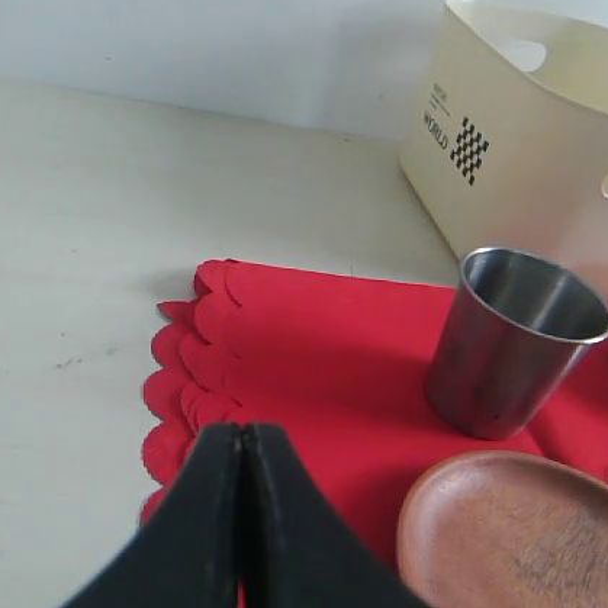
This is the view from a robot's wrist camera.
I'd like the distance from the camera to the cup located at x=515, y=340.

33.0 cm

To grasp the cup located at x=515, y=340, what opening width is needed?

6.7 cm

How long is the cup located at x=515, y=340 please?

9.7 cm

